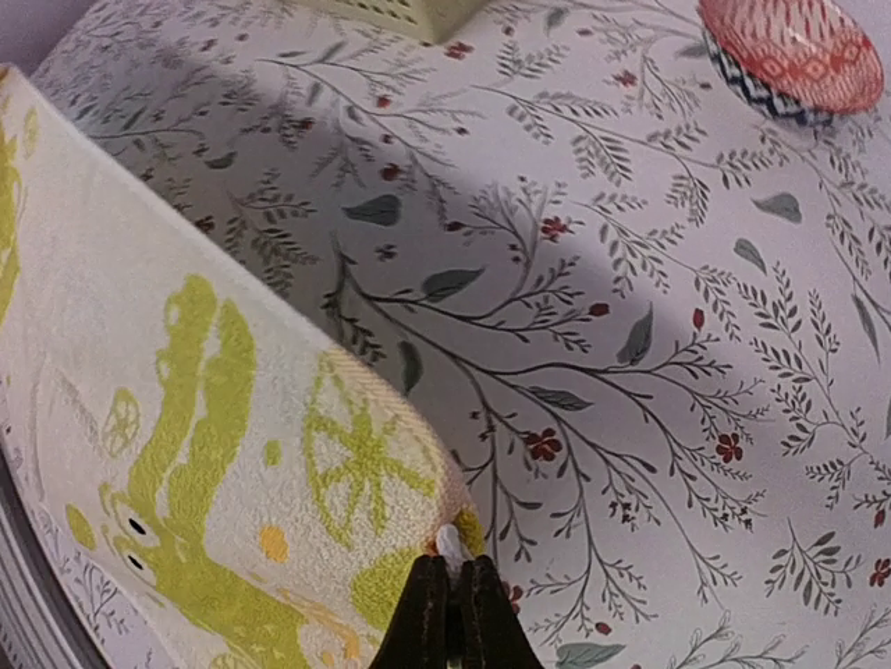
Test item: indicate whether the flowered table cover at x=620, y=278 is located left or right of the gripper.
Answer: Right
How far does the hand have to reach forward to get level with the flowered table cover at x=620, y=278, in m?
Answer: About 0.147 m
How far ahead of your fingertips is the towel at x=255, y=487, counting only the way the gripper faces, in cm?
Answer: About 4.1 cm
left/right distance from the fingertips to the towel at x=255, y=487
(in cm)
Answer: Left by 6.2 cm
